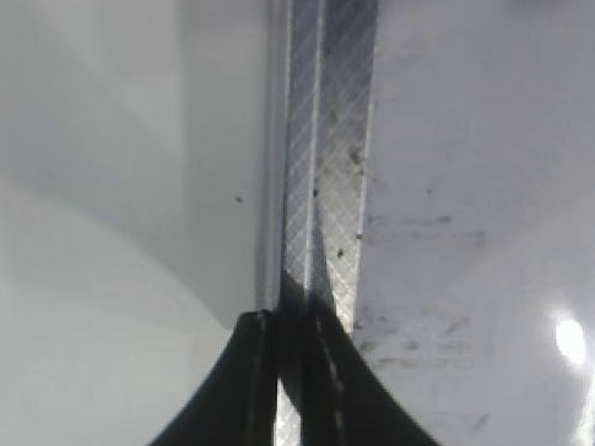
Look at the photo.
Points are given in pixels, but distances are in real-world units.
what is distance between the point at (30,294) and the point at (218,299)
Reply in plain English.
About 4.0 cm.
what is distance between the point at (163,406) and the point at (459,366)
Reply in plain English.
About 7.4 cm.
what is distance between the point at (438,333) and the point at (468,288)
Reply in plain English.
About 1.4 cm.
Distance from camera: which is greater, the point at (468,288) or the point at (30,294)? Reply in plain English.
The point at (468,288) is the more distant one.
